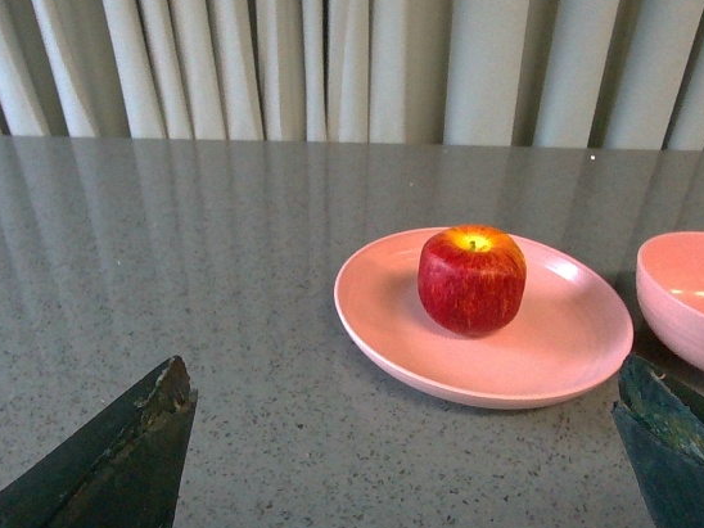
What's the actual width across the apple at pixel <470, 266>?
a: 6.6 centimeters b: 14.3 centimeters
a: 6.6 centimeters
ok so the apple at pixel <470, 266> and the bowl at pixel <696, 276>, which one is further away from the camera in this shot
a: the apple b: the bowl
b: the bowl
Please tell me the depth of the plate at pixel <568, 341> as seen from the camera.
a: 33.6 centimeters b: 63.6 centimeters
a: 33.6 centimeters
